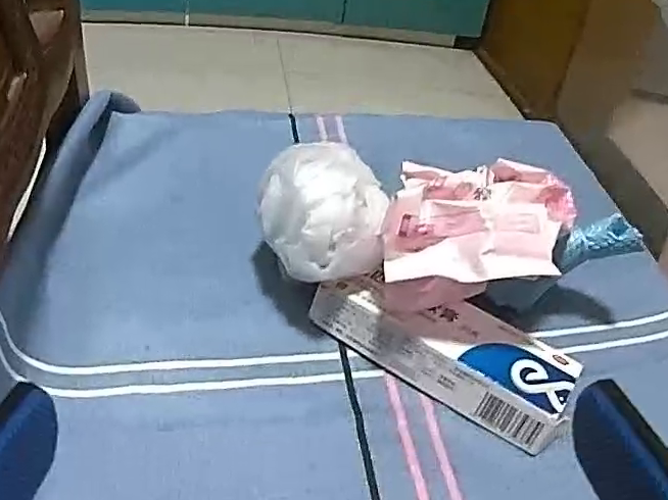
Of the white crumpled ball or the pink crumpled wrapper, which one would someone be wrong to call the one on the right in this photo?
Answer:
the white crumpled ball
To swap the places of the white crumpled ball and the pink crumpled wrapper, which way in the image must the white crumpled ball move, right or left?
Answer:
right
